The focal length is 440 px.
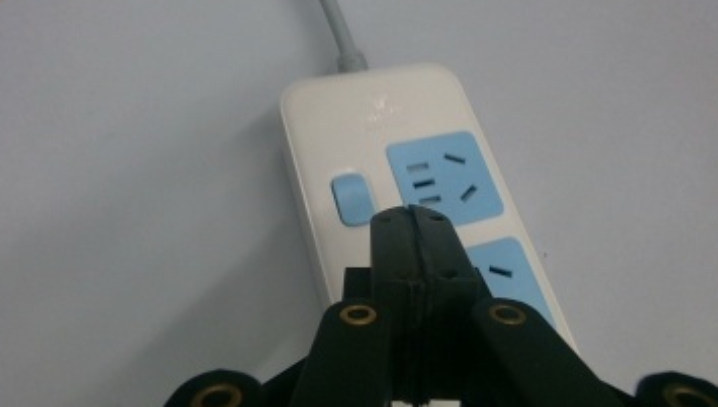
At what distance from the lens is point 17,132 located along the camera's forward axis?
169mm

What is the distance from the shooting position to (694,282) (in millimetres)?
183

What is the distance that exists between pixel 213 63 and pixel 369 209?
104 millimetres

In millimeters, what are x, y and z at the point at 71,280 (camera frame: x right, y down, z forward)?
(-98, 26, 151)

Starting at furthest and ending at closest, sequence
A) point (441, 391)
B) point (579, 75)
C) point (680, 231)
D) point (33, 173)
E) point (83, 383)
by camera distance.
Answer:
point (579, 75), point (680, 231), point (33, 173), point (83, 383), point (441, 391)

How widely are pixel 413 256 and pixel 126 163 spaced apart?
133 millimetres

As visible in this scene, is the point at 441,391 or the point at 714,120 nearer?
the point at 441,391

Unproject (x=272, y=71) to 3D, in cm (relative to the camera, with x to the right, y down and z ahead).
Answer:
(-3.8, -5.8, 19.6)

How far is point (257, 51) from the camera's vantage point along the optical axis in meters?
0.200

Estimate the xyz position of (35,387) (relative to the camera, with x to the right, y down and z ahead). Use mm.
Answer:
(-101, 58, 136)

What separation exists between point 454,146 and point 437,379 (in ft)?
0.312

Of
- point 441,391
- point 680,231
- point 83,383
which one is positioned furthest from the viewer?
point 680,231

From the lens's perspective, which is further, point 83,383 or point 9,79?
point 9,79

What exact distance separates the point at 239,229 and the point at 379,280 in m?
0.099

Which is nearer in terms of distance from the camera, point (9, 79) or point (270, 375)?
point (270, 375)

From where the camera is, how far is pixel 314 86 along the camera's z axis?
0.161 m

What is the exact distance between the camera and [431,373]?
8.0cm

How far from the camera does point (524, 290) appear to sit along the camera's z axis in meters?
0.139

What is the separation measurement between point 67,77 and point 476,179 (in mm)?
168

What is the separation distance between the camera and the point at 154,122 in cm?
17.9

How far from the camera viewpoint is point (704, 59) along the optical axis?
239 mm

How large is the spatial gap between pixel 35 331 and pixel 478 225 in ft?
0.490

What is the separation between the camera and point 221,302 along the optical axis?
0.504ft
